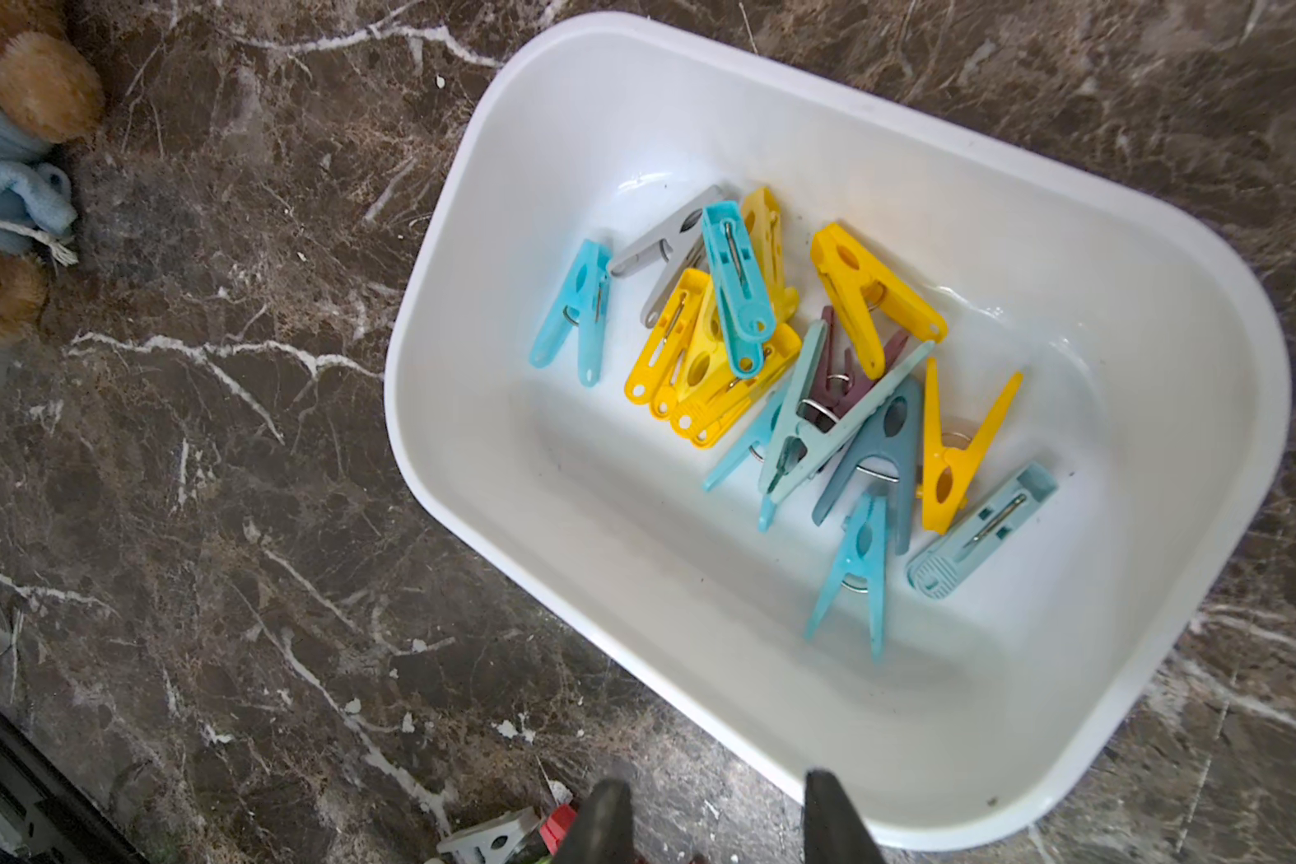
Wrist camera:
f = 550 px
In this image, the depth of the storage box is roughly 0.212 meters.
The true length of the storage box, not its pixel size, is 0.245 meters.
